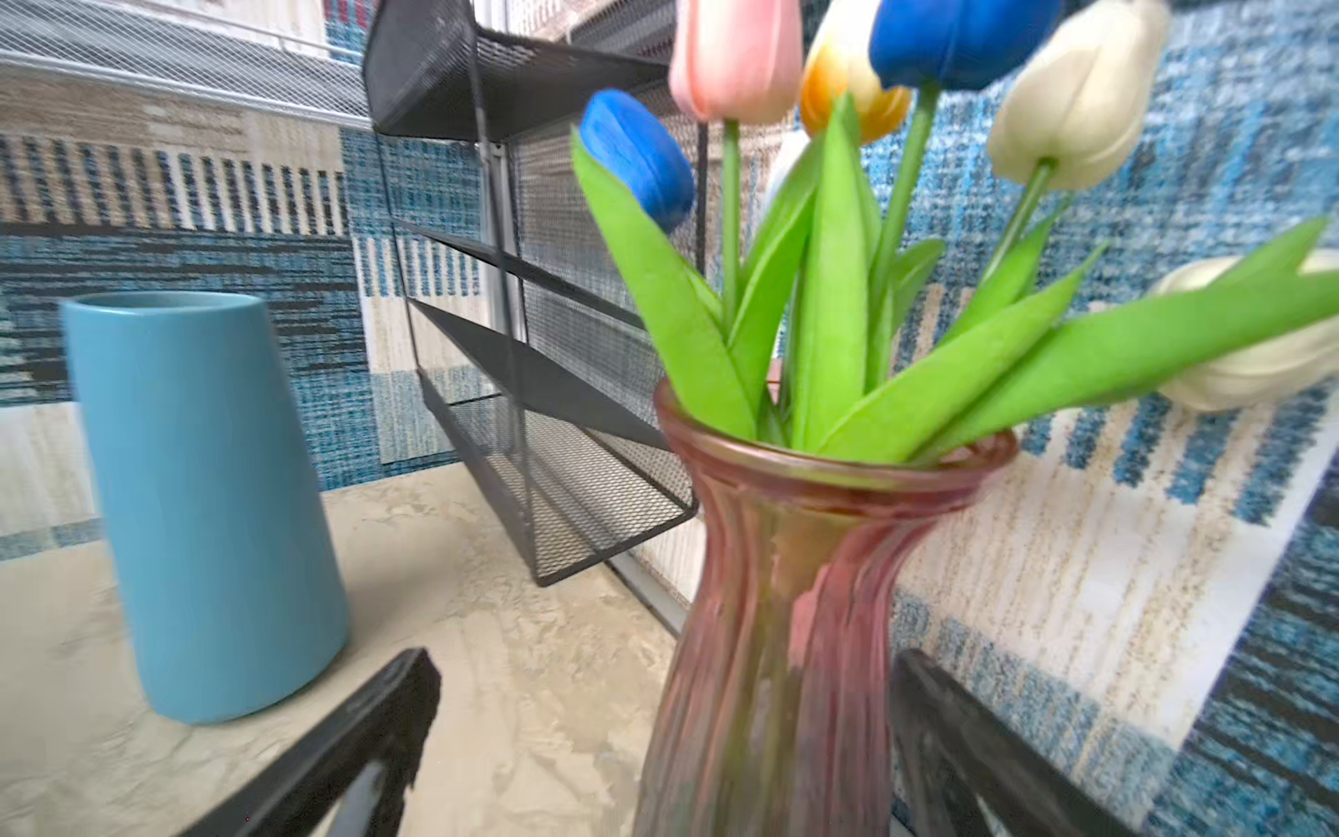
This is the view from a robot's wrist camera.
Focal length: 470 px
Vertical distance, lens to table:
25.7 centimeters.
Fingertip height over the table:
17.9 centimeters.
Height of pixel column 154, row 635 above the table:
6.0 centimeters.
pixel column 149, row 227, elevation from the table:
24.3 centimeters.
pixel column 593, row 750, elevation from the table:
0.0 centimeters.
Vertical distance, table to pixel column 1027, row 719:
7.8 centimeters.
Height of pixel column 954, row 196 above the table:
28.1 centimeters.
